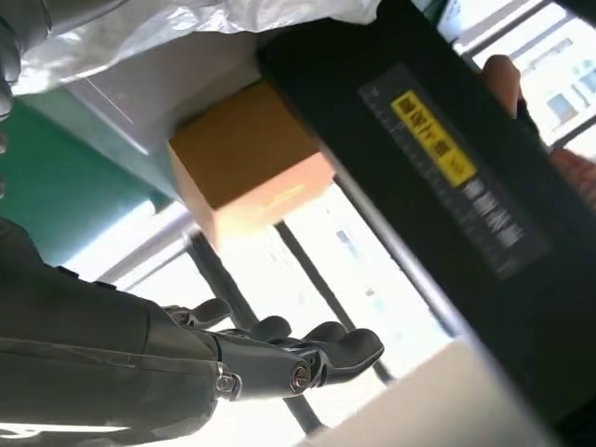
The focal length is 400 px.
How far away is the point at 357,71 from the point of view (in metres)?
0.376

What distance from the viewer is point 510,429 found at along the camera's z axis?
2.295 metres

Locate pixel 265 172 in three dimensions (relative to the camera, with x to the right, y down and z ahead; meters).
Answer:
(-0.036, -0.056, 0.447)

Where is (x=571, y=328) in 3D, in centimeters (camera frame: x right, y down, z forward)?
(21.6, 8.3, 32.7)

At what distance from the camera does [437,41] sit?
0.369m

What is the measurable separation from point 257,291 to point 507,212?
2.550 meters

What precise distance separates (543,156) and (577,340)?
0.150 metres

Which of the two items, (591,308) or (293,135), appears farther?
(293,135)

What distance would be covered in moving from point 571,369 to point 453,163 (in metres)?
0.187

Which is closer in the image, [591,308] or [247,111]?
[591,308]

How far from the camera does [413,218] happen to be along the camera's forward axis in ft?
1.160

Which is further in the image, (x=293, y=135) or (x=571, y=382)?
(x=293, y=135)

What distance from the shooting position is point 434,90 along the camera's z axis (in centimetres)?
36.4

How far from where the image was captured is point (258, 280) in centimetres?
281.7

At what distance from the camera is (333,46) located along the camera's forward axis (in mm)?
382

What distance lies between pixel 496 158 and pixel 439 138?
50mm

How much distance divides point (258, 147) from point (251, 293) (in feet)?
8.011

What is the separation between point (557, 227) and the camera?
1.106 feet

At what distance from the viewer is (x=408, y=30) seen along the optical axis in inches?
14.73

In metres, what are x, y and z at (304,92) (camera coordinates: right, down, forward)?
(0.005, -0.123, 0.380)

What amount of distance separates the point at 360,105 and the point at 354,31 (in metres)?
0.074
